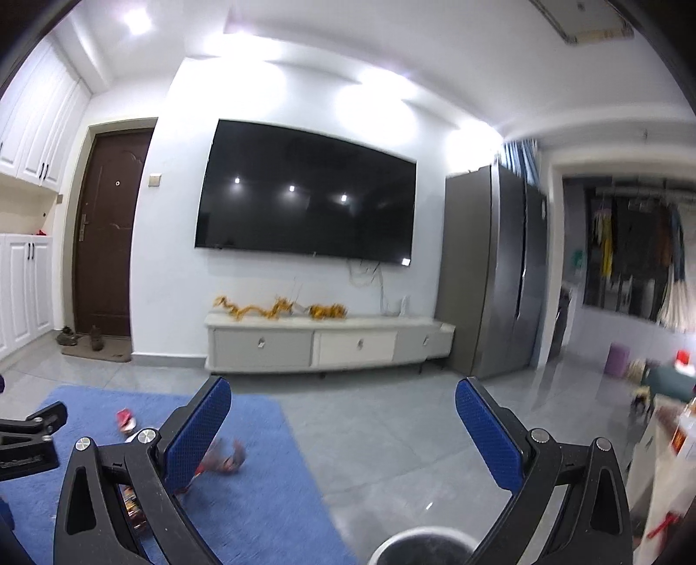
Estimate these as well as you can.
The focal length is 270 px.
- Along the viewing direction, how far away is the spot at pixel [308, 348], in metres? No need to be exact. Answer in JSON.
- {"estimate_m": 1.6}
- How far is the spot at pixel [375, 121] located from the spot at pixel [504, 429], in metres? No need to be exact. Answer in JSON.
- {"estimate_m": 2.4}
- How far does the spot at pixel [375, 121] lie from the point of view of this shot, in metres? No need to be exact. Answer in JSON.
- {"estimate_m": 1.9}
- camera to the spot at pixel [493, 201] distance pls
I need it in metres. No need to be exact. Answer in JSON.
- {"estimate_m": 1.7}
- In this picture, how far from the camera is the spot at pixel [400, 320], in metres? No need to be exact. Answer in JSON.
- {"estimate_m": 2.1}
